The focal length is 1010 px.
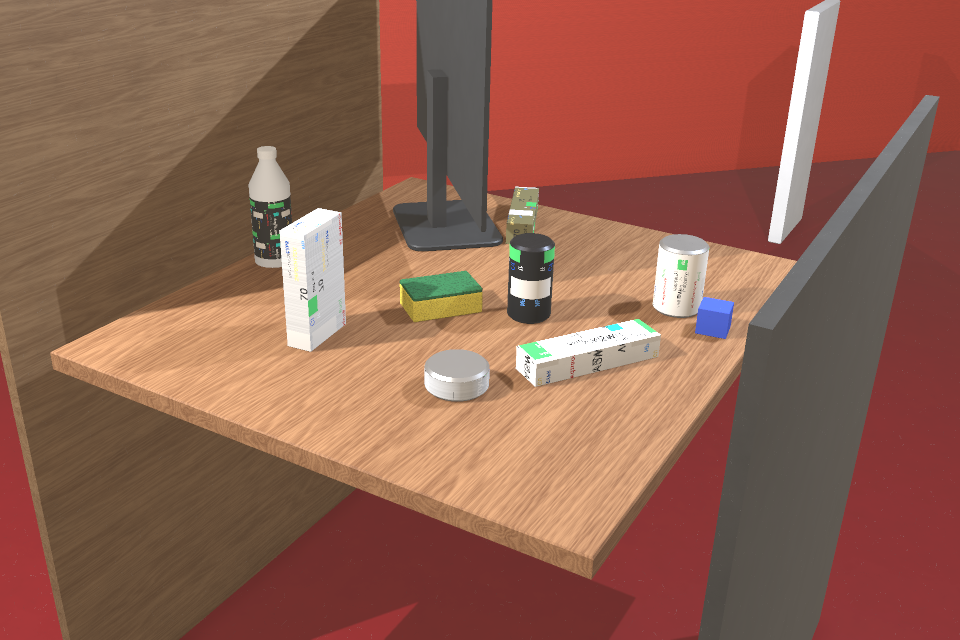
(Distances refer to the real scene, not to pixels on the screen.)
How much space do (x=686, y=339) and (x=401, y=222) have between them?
60.8cm

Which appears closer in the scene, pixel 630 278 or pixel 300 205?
pixel 630 278

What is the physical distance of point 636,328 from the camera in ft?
4.659

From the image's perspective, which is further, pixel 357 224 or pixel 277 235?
pixel 357 224

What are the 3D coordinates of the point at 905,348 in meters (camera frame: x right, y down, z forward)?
(1.288, 0.086, 3.059)

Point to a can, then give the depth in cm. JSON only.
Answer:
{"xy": [680, 275], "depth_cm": 149.9}

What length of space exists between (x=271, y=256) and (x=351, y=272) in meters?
0.134

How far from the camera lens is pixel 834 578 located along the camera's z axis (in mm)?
2126

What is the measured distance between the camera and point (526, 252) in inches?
57.09

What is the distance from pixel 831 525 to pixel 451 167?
89.5 cm

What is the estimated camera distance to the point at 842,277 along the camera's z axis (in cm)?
110.6

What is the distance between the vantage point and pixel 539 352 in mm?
1351

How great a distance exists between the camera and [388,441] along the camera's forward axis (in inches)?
47.93

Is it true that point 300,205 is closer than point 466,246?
No

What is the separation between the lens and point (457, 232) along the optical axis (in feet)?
5.894

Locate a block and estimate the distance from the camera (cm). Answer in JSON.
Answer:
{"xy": [714, 317], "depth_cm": 146.7}

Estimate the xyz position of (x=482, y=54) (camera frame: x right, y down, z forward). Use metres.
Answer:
(0.004, -0.380, 1.445)

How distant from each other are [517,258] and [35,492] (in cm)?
81.9

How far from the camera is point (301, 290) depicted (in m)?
1.373
